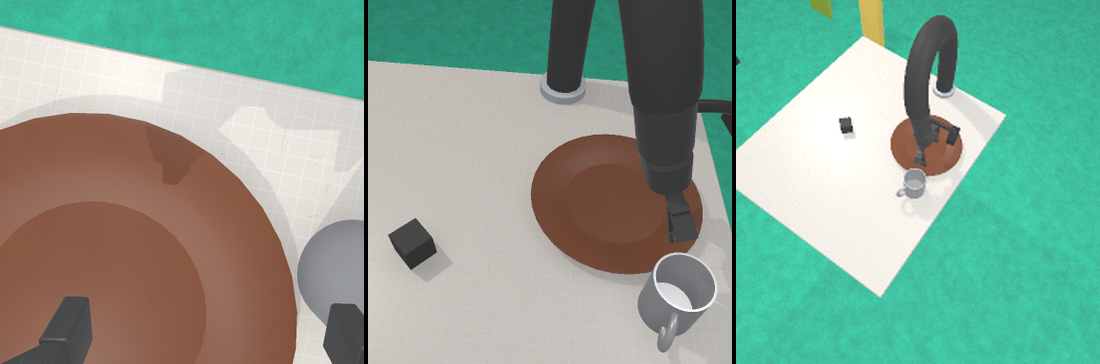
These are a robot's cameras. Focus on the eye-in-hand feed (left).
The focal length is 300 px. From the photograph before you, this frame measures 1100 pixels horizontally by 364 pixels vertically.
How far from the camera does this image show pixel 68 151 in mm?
190

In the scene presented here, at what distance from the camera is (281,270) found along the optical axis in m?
0.187

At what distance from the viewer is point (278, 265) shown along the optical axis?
18.7cm

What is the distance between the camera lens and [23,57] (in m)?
0.202

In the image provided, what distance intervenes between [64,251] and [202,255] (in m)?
0.093

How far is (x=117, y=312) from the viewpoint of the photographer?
0.660ft

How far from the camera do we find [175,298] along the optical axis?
0.659 feet

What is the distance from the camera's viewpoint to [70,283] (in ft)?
0.659

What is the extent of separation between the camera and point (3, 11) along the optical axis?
3.408 feet

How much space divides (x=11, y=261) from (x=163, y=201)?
0.111 meters

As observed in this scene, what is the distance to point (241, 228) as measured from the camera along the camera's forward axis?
7.45 inches

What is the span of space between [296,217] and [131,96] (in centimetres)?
14.0

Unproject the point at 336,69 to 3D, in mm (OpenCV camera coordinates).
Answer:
(543, -393, 1039)

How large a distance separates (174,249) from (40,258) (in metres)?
0.090

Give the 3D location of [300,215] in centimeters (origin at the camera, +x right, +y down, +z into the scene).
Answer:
(8.1, 2.3, 20.4)

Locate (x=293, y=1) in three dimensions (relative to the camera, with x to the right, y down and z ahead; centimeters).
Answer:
(38.7, -62.9, 103.5)
